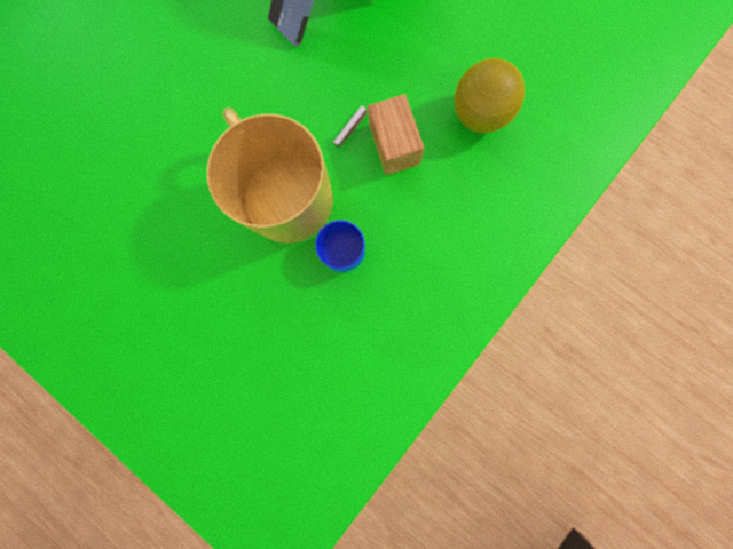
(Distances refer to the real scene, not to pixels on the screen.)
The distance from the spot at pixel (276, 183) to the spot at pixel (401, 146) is 11.6cm.
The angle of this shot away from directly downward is 7 deg.
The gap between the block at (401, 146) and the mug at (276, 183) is 4.9cm.
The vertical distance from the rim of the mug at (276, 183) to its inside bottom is 6.5cm.
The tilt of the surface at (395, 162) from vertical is 1 deg.
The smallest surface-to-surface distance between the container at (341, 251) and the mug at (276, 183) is 0.6cm.
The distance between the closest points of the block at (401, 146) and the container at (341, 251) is 5.8cm.
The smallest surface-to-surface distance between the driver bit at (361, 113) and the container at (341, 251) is 7.5cm.
